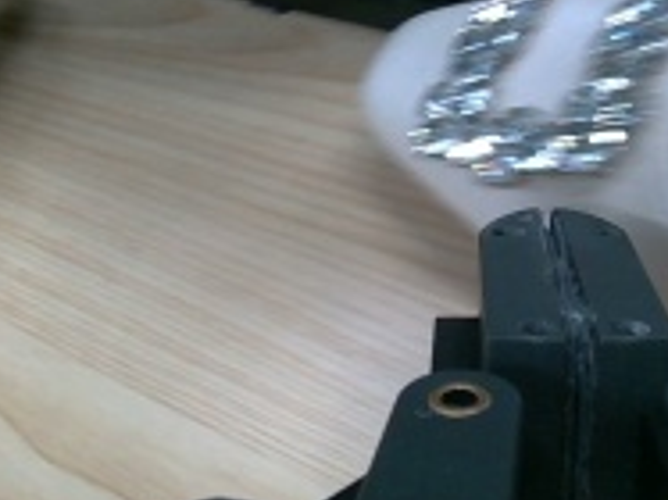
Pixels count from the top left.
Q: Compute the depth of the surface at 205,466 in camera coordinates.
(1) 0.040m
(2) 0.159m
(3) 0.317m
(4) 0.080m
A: 2
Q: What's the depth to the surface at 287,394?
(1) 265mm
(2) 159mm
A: 2
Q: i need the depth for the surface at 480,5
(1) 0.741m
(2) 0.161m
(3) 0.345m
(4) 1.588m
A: 2
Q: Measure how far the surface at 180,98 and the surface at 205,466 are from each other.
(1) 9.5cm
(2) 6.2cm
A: 1
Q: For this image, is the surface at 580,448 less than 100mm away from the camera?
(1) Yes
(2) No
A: 1
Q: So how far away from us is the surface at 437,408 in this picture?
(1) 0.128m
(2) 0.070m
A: 2
